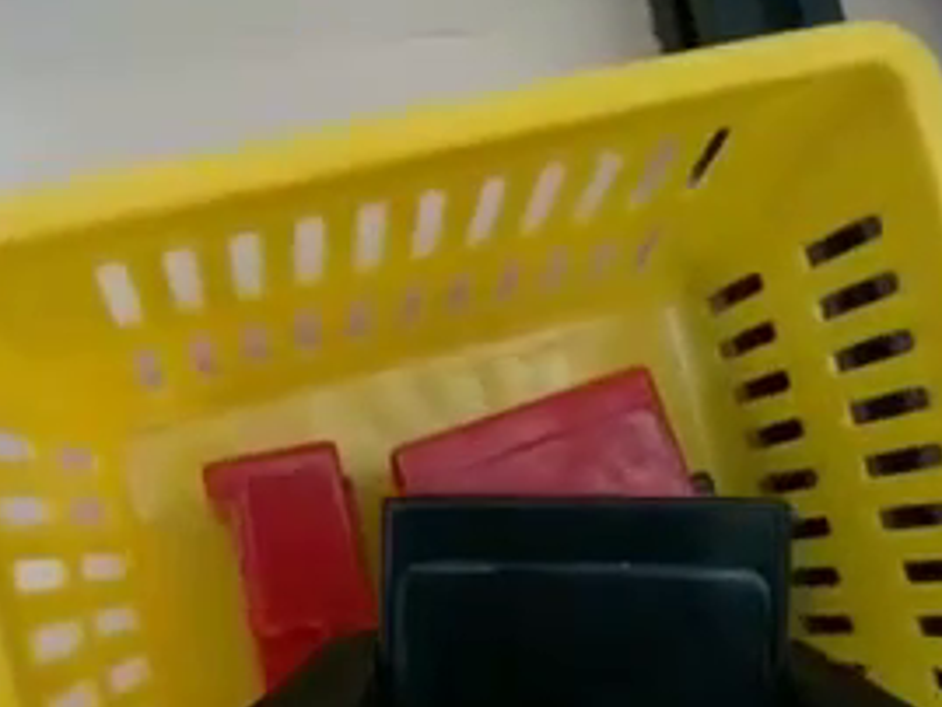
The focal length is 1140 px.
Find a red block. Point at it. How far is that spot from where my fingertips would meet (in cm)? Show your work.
Where the fingertips would meet: at (576, 682), depth ≈ 10.9 cm
Red block: at (278, 495), depth ≈ 12.7 cm
Forward = object depth − fingertip depth = 12.7 − 10.9 = 1.8 cm
Right of the fingertips ≈ -3.1 cm
Down from the fingertips ≈ -1.8 cm
Straight-line distance = √(forward² + right² + down²) = √(1.8² + (-3.1)² + (-1.8)²) = 4.0 cm
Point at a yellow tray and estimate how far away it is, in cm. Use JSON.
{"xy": [698, 215], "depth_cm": 15.1}
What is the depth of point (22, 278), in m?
0.11
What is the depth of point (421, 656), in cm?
9.1
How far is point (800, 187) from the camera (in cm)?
14.5
